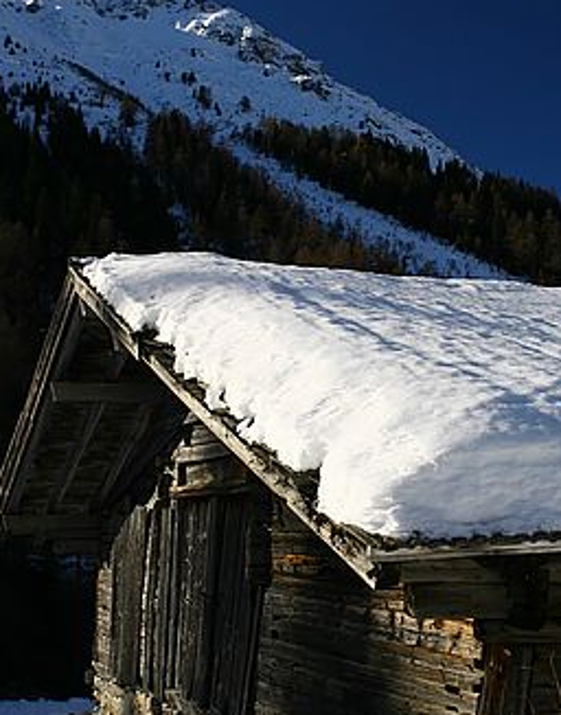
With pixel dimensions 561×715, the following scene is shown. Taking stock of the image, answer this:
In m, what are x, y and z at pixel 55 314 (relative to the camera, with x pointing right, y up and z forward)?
(-1.85, 0.35, 9.34)

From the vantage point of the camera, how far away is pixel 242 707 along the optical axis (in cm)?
806

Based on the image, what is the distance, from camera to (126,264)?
8419 millimetres

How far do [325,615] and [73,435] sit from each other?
15.0 ft

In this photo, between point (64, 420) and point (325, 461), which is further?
point (64, 420)

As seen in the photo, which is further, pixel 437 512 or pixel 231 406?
pixel 231 406

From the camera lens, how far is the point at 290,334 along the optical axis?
249 inches

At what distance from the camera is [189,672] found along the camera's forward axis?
941 cm

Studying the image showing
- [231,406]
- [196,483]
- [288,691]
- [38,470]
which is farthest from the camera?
[38,470]

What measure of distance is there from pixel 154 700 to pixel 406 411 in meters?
6.40

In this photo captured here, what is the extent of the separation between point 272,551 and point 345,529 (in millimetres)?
3529

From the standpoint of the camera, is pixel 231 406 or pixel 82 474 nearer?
pixel 231 406

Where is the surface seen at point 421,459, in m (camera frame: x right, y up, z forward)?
(0.57, -0.41, 4.47)

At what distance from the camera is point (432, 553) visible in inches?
166

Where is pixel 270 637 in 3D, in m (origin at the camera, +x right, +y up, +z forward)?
(-0.07, -1.97, 7.80)

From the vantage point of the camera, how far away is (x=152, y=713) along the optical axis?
10.5m

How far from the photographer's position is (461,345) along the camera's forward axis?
6309mm

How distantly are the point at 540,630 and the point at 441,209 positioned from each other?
235 ft

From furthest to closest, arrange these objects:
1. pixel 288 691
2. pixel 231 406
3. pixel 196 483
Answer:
pixel 196 483, pixel 288 691, pixel 231 406

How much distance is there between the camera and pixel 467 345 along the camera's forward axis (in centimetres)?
632

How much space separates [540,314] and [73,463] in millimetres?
5458

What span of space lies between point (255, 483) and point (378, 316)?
169 cm

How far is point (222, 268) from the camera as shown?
832 centimetres
